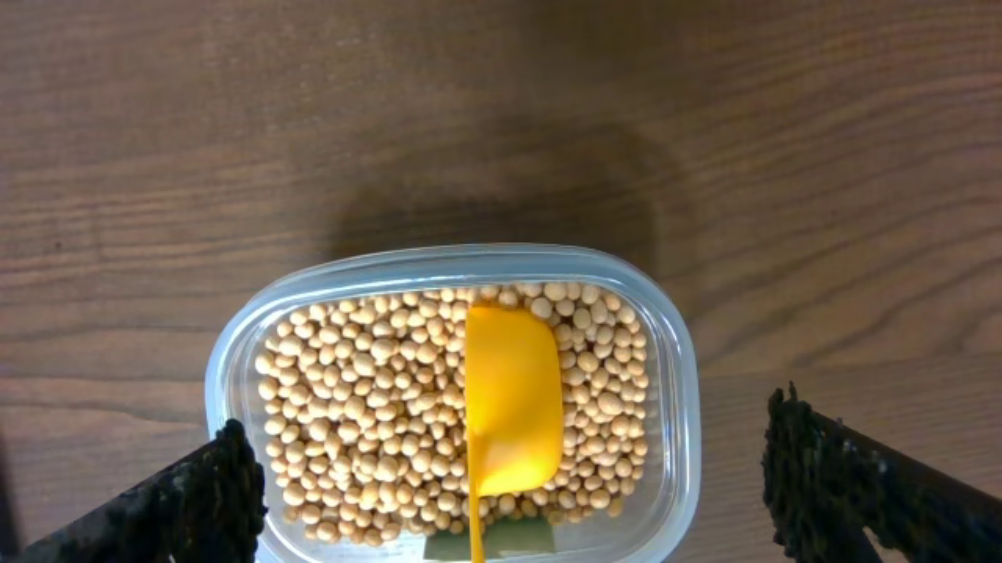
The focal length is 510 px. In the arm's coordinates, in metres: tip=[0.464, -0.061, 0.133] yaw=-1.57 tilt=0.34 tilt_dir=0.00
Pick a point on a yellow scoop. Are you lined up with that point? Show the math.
Yellow scoop: pixel (512, 396)
Where the gripper would land: (496, 368)
Offset right in the image ≈ 0.005 m
Offset up in the image ≈ -0.009 m
Image right, in the arm's axes = (cos(yaw), sin(yaw)) = (cos(-1.57), sin(-1.57)) = (0.001, -1.000)
Image up, in the arm's axes = (-sin(yaw), cos(yaw)) = (1.000, 0.001)
Move = offset right × image right + offset up × image up = 0.005 × (0.001, -1.000) + (-0.009) × (1.000, 0.001) = (-0.009, -0.005) m
Goal = tip + move = (0.464, -0.061) + (-0.009, -0.005) = (0.455, -0.066) m
Length of the move = √((-0.009)² + (-0.005)²) = 0.010 m
Lined up (within 0.02 m)? 0.010 < 0.02, so yes
